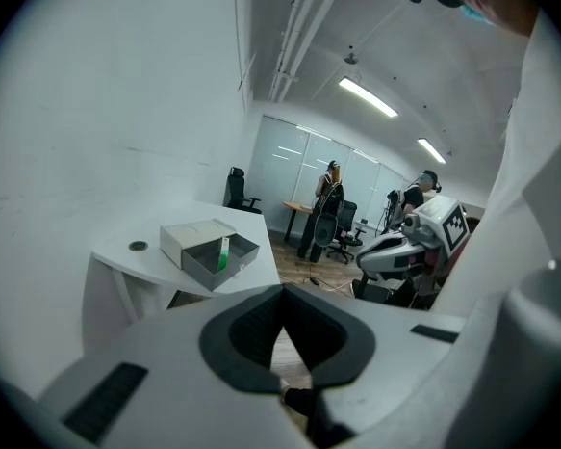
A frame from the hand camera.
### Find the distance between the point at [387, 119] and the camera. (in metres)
Roughly 2.506 m

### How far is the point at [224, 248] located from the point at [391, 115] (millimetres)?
Roughly 2987 mm

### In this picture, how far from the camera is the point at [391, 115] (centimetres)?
Roughly 165.4 cm

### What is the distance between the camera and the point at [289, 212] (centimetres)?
Roughly 293.0 cm

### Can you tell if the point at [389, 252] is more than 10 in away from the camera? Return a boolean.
False

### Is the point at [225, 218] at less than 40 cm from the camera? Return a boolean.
False

